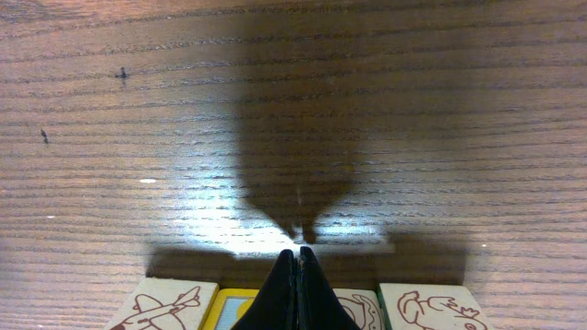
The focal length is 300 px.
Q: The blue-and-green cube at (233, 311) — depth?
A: Approximately 0.104m.
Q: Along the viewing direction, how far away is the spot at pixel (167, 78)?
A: Close to 0.092m.
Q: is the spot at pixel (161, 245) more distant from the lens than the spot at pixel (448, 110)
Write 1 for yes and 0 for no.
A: 1
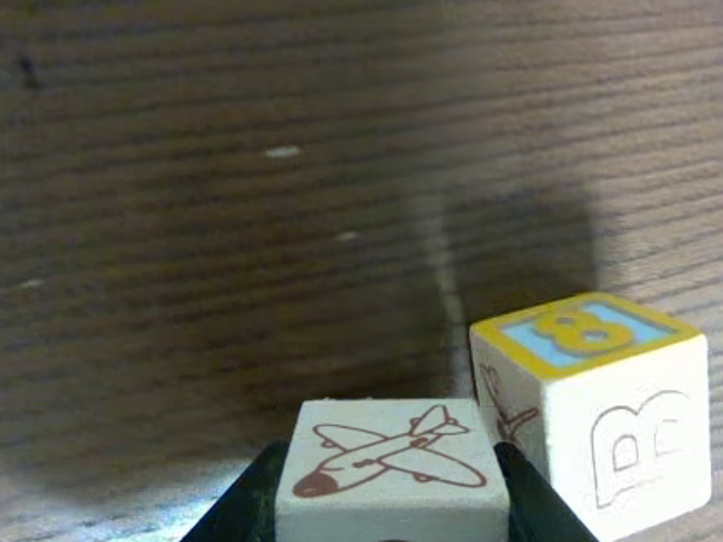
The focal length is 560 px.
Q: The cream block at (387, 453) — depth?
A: Approximately 0.080m.
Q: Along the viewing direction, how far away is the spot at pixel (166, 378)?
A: Close to 0.097m.
